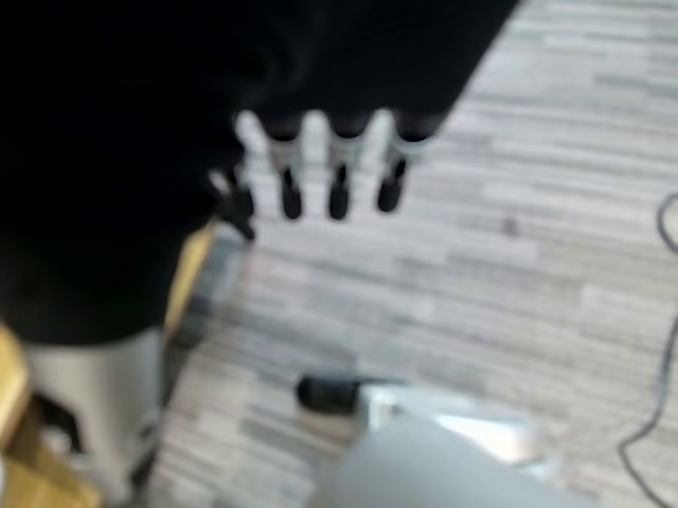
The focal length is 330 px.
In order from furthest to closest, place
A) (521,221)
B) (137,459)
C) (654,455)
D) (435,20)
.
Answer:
1. (521,221)
2. (654,455)
3. (137,459)
4. (435,20)

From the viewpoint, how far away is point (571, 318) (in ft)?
1.748

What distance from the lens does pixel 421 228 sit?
0.634 m

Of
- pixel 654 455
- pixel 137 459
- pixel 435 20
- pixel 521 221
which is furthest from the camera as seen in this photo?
pixel 521 221

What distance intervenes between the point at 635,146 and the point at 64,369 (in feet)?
2.819

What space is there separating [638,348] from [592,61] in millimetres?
580

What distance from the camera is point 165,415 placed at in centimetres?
59.2

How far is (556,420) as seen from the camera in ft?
1.614

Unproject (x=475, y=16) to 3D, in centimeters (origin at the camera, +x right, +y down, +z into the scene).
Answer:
(3.3, -5.4, 7.2)

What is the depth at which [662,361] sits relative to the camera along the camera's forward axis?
0.492 meters

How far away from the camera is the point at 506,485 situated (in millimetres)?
129

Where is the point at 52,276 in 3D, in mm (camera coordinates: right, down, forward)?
(-58, 1, 72)

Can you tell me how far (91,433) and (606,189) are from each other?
77.5cm

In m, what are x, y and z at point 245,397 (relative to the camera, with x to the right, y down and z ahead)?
(-0.135, 0.223, 0.584)

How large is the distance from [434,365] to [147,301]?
53.6 cm

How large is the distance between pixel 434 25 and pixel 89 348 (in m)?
0.111

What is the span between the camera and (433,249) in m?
0.616

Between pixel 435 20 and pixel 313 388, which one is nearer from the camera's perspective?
pixel 435 20

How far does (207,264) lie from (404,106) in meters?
0.651

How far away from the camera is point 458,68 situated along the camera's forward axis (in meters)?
0.085

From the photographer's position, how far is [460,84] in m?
0.091

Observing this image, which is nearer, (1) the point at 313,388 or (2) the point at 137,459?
(2) the point at 137,459
